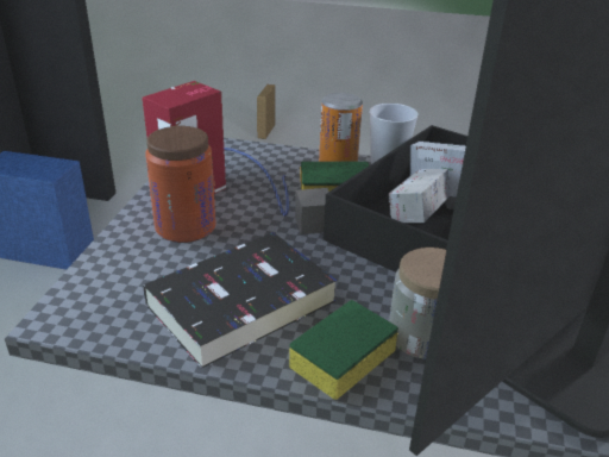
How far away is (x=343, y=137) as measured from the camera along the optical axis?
1.018 meters

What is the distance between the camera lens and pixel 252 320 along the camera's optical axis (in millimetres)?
700

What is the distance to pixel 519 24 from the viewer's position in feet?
1.079

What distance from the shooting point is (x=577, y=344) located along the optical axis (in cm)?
68.8

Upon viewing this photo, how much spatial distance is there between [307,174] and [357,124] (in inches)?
4.63

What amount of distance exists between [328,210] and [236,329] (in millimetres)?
247

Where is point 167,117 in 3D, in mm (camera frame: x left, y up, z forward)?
(190, 154, 872)

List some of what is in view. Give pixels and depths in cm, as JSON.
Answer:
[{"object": "box", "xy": [420, 195], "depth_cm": 81.9}, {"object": "can", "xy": [340, 127], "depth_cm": 100.9}, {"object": "cube", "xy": [311, 210], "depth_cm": 88.6}]

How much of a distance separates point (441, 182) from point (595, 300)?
30.1 centimetres

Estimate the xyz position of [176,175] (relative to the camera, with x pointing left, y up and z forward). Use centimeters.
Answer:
(16.6, 6.8, 81.6)

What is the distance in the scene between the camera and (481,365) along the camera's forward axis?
51.6cm

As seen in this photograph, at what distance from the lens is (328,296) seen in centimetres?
77.3

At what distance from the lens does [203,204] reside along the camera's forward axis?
858 millimetres

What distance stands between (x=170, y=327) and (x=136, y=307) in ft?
0.213

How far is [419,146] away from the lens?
3.097ft
